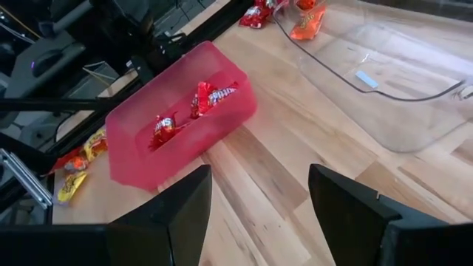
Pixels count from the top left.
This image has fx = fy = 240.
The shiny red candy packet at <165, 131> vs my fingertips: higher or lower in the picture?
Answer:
higher
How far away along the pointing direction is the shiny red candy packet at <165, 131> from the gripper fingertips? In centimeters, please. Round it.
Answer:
30
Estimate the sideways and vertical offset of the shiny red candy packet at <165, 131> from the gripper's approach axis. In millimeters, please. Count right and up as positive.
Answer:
(-146, -92)
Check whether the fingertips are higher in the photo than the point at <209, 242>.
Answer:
yes
